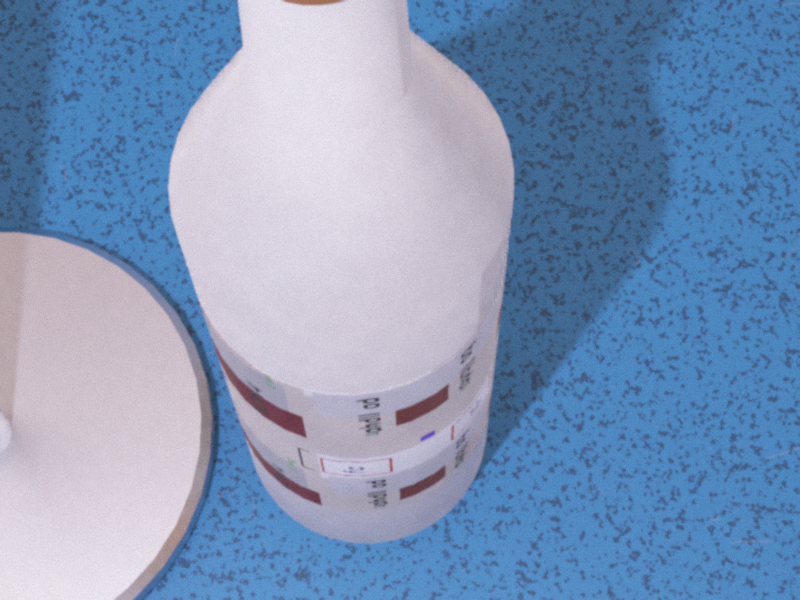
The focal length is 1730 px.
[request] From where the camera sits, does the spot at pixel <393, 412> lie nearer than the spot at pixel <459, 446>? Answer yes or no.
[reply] yes
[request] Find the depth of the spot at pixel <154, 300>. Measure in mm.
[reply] 554 mm
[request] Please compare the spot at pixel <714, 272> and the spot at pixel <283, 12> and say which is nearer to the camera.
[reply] the spot at pixel <283, 12>
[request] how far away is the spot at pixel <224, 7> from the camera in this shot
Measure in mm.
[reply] 609 mm
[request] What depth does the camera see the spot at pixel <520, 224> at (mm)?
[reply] 577 mm
